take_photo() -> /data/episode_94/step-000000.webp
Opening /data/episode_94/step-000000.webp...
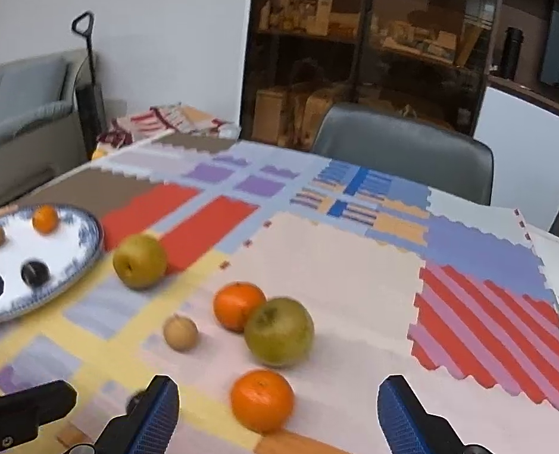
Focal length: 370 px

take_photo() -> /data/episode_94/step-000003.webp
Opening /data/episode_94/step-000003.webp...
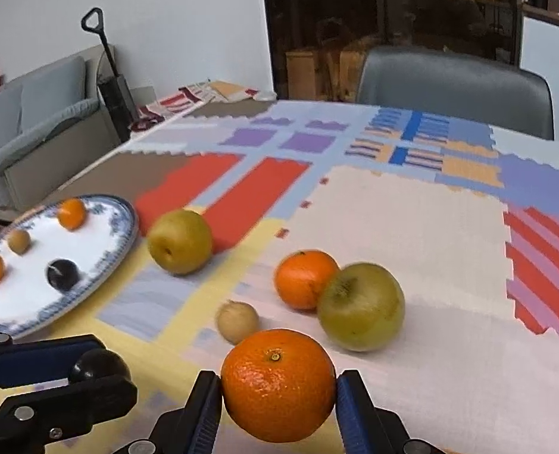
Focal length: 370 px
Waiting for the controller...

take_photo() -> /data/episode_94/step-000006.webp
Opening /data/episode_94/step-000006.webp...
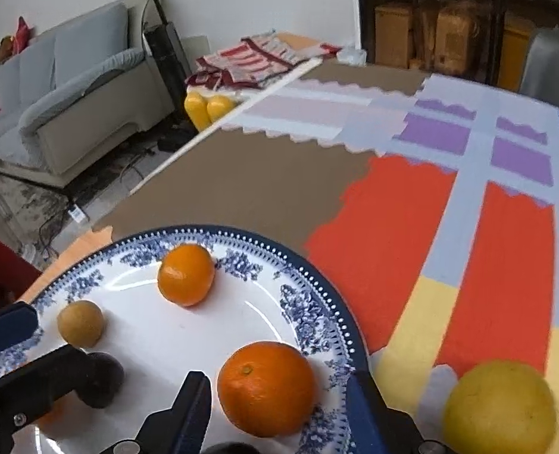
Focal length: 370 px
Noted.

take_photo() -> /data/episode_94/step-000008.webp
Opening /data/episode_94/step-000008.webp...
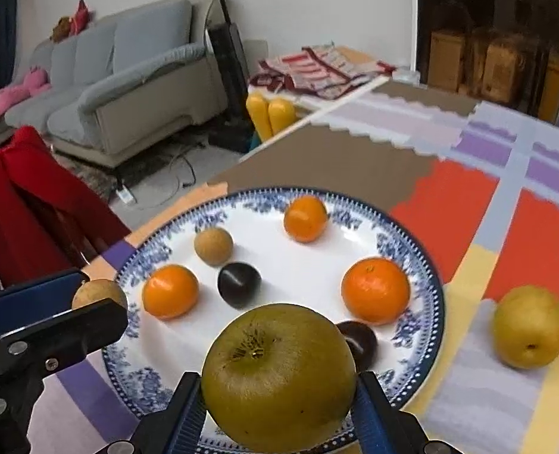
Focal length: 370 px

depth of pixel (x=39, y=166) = 392 millimeters.
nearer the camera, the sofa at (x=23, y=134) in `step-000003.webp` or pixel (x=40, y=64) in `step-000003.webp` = The sofa at (x=23, y=134) in `step-000003.webp`.
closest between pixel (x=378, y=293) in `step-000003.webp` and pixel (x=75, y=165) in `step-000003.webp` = Pixel (x=378, y=293) in `step-000003.webp`.
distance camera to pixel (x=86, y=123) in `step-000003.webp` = 1849 millimeters.
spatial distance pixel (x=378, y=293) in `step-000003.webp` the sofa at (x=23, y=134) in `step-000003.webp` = 1979 millimeters.
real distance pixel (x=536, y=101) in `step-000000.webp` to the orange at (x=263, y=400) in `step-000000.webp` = 1163 millimeters.
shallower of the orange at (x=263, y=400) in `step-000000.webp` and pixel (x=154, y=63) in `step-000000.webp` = The orange at (x=263, y=400) in `step-000000.webp`.
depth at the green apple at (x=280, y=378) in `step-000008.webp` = 96 millimeters.
